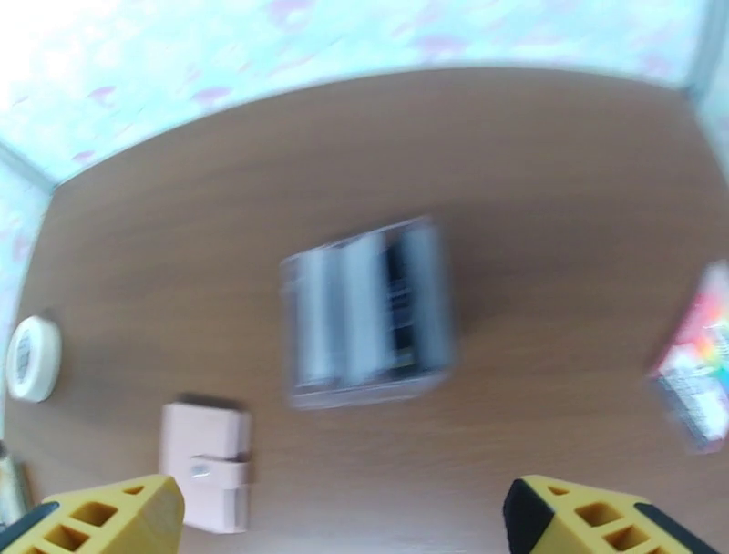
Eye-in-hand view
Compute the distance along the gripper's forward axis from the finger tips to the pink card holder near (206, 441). Approx. 14.4 cm.
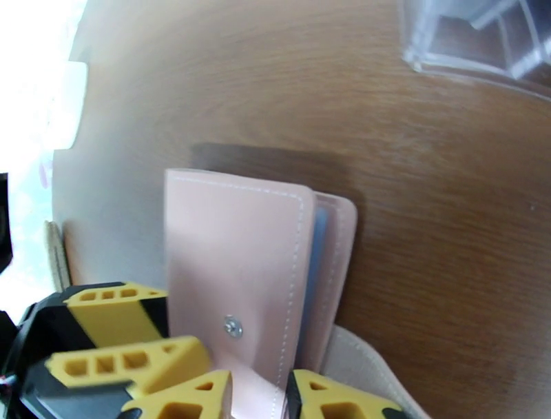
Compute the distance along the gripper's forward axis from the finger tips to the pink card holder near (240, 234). Approx. 2.3 cm.
